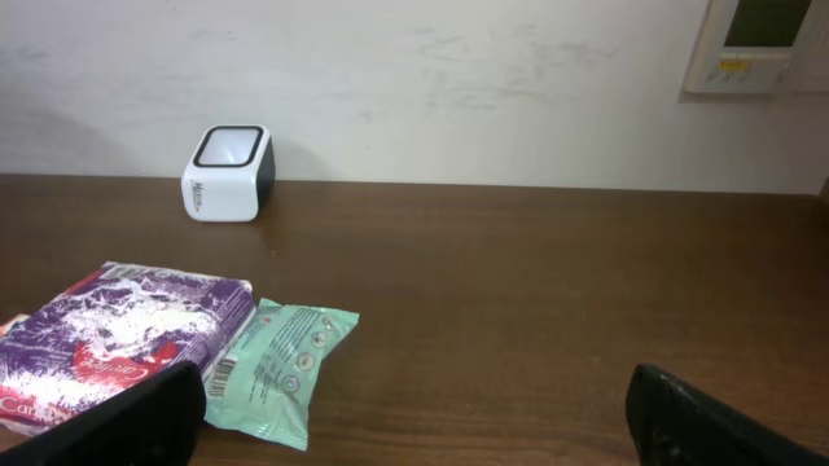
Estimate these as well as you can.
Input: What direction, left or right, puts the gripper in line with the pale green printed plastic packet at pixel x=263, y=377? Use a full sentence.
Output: Relative to the end effector, the pale green printed plastic packet at pixel x=263, y=377 falls on the left.
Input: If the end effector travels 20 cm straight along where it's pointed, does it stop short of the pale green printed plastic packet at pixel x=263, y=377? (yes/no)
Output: no
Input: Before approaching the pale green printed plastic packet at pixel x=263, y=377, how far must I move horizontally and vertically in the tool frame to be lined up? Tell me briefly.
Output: Shift 9.2 cm to the left and 11.9 cm down.
